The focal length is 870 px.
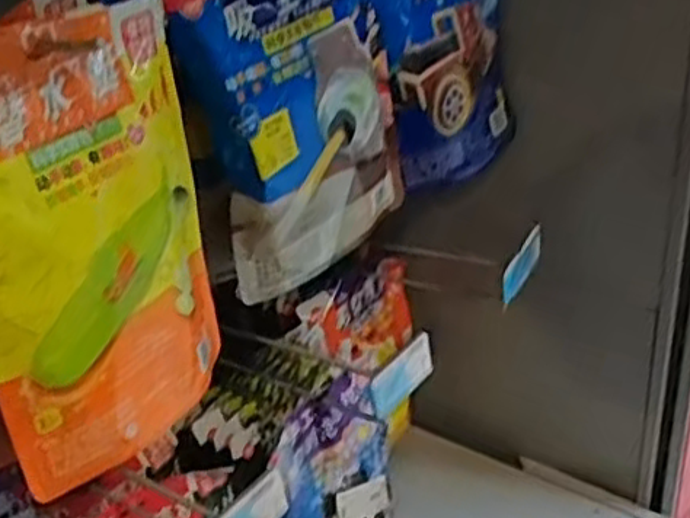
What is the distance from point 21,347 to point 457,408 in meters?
0.876

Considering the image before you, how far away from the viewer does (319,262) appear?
2.423 feet

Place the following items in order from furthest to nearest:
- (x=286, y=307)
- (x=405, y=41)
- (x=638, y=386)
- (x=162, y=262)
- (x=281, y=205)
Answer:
(x=638, y=386), (x=286, y=307), (x=405, y=41), (x=281, y=205), (x=162, y=262)

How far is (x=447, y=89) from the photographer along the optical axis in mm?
831

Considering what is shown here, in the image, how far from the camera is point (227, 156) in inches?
25.29

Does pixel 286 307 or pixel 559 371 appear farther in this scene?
pixel 559 371

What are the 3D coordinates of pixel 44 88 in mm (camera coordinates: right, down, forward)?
(-167, -95, 478)

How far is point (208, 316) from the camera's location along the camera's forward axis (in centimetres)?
62.4

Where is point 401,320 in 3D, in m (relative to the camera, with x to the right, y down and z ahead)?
(0.073, 0.082, 1.157)

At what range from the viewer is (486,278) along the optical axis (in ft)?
3.206

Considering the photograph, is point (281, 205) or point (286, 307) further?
point (286, 307)

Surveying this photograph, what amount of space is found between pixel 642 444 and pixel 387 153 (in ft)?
2.169

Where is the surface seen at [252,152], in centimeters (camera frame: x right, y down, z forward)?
(-6.8, -7.8, 63.8)

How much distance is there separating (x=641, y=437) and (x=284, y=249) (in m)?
0.714

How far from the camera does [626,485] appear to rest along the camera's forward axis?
125.4 cm

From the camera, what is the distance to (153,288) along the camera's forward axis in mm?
552

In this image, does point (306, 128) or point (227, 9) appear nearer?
point (227, 9)

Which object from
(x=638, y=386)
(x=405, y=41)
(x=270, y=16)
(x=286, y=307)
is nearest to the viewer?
(x=270, y=16)

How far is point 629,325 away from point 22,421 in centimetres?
79.2

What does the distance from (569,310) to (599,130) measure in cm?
24.1

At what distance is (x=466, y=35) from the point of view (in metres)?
0.834

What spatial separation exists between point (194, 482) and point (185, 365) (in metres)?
0.195

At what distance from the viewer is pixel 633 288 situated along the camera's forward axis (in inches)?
42.43
